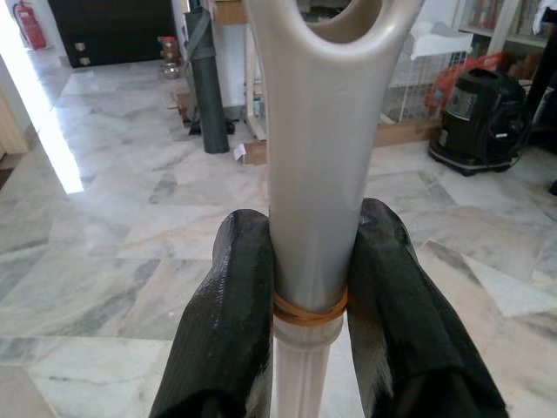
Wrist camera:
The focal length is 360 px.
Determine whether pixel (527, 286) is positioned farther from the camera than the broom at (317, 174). yes
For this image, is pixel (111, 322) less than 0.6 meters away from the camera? no
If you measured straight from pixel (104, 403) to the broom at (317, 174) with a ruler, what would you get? Around 991 millimeters.
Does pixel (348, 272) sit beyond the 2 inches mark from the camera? yes
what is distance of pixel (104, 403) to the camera 829 millimeters.
